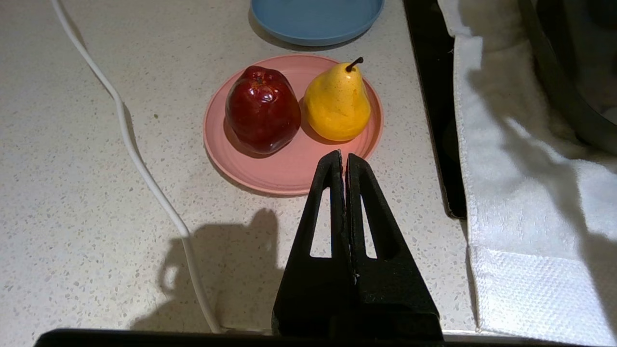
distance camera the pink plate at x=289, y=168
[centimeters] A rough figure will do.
About 33 cm.
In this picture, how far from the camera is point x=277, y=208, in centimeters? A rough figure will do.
About 31 cm.
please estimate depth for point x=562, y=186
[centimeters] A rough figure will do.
About 30 cm.
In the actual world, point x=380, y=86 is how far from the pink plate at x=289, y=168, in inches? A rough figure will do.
About 6 in.
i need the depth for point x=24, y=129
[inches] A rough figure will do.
About 15 in.
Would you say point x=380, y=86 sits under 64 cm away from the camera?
Yep.
